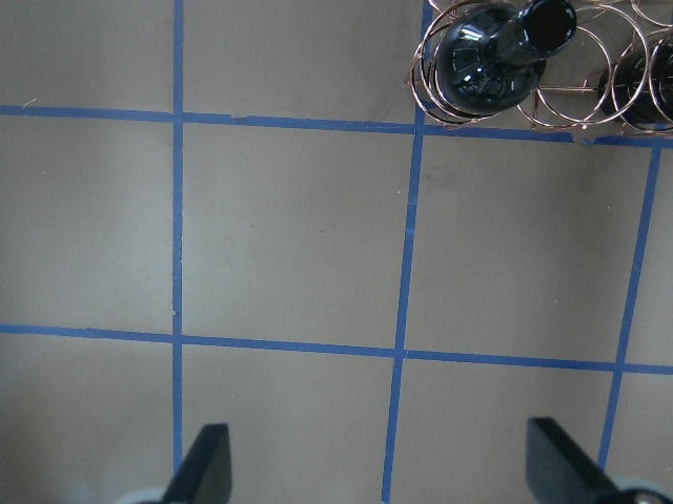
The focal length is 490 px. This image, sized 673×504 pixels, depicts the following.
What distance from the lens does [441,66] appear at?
1.087ft

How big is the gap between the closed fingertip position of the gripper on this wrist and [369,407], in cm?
40.5

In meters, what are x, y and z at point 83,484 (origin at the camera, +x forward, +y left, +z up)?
(0.578, 0.310, -0.282)

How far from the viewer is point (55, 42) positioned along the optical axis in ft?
1.592

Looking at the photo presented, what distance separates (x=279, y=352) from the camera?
538 millimetres

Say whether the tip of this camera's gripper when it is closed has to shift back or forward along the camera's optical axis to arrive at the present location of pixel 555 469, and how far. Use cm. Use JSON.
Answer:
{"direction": "back", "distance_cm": 3.4}

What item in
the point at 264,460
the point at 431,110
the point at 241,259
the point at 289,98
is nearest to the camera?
the point at 431,110

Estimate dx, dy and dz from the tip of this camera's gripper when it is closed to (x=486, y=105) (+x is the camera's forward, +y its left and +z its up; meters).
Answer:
(0.169, -0.086, 0.157)

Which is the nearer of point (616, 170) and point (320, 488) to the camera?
point (616, 170)

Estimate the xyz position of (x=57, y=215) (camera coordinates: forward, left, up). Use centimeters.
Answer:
(51.8, 30.5, 3.5)

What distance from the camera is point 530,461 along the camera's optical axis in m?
0.144

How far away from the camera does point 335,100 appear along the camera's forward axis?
486 millimetres

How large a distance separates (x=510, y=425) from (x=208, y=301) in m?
0.363

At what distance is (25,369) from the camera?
552mm

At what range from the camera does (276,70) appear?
1.585 ft

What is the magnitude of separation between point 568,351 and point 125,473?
1.728ft

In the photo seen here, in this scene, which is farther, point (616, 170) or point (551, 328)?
point (551, 328)

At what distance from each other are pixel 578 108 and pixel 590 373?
282 mm

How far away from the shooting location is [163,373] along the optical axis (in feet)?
1.796

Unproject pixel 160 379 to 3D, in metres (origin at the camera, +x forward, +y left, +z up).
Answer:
(0.549, 0.206, -0.148)

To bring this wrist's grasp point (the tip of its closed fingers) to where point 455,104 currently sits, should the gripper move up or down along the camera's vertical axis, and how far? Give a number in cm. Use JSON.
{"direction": "up", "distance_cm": 16.3}

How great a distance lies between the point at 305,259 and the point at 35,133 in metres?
0.310

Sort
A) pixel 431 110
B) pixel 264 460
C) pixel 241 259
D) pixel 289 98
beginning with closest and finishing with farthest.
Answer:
1. pixel 431 110
2. pixel 289 98
3. pixel 241 259
4. pixel 264 460

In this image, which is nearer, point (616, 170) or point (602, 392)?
point (616, 170)

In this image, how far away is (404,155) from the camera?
0.494 metres

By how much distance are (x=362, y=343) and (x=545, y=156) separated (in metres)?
0.272

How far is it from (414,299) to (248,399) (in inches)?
8.63
